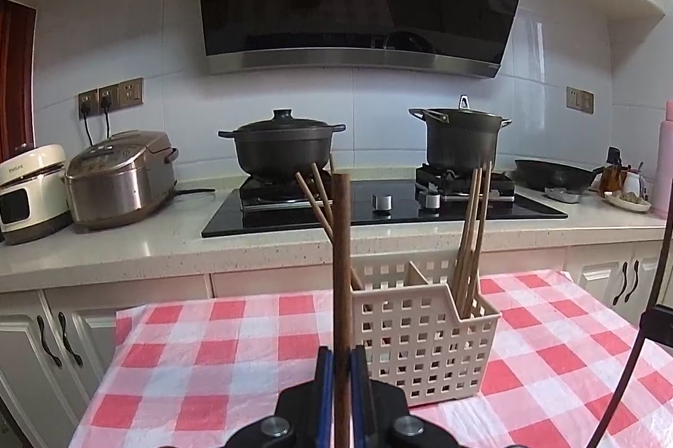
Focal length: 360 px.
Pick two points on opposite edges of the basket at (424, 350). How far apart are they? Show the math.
Real size ≈ 15.9 cm
Edge pixels: (423, 252), (429, 403)
Size in the image = sqrt((429 - 423)^2 + (403 - 252)^2) = 151 px
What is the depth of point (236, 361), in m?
0.434
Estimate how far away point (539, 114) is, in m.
1.135
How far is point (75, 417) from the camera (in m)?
0.664
